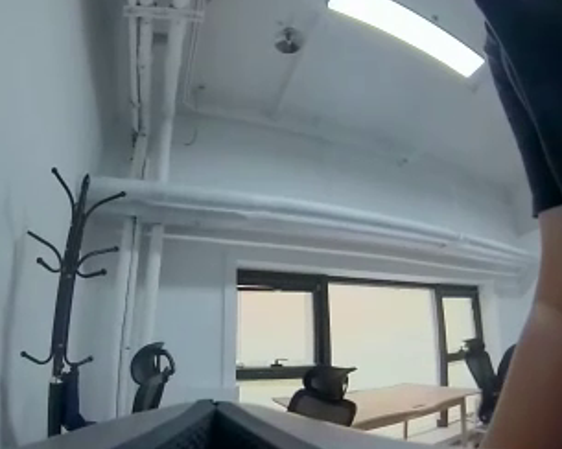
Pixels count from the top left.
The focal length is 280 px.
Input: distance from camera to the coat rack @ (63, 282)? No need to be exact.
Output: 0.8m.
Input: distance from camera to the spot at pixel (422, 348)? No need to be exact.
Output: 3.0m.
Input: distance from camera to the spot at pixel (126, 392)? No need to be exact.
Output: 1.4m.
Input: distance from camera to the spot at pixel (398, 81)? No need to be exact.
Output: 2.6m.
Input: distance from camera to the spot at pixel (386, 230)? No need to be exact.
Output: 2.3m.
